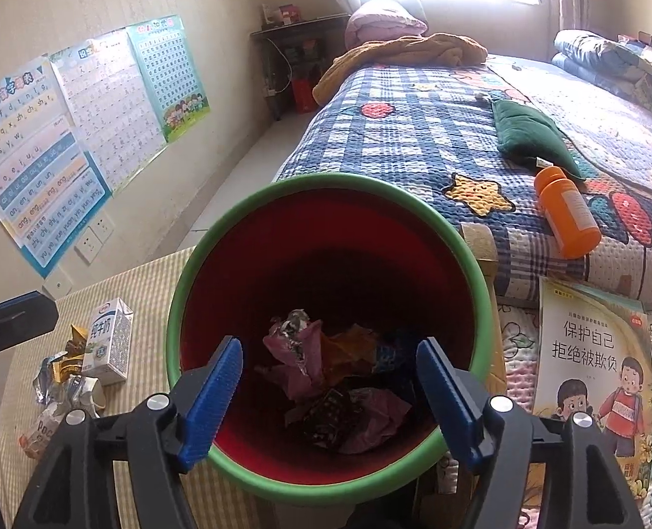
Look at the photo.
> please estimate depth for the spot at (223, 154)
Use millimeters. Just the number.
1546
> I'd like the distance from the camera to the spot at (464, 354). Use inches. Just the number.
6.9
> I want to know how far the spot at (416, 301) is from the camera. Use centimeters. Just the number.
30.8
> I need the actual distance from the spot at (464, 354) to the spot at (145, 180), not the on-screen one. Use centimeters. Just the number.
122.2
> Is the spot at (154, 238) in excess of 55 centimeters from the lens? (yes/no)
Yes.
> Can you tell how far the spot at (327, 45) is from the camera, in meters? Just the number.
1.931
